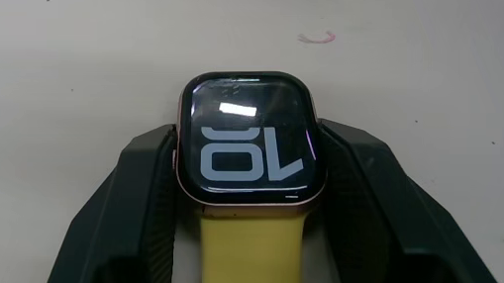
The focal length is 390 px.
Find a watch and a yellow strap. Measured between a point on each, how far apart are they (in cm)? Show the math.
Watch: pixel (251, 166), depth ≈ 8.7 cm
Yellow strap: pixel (251, 255), depth ≈ 7.9 cm
Offset in the image plane ≈ 1.7 cm
Depth offset = 8.7 - 7.9 = 0.8 cm
Straight-line distance = √(offset in the image plane² + depth offset²) = √(1.7² + 0.8²) = 1.9 cm
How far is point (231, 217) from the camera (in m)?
0.085
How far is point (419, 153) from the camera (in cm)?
10.1
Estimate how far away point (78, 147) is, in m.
0.104
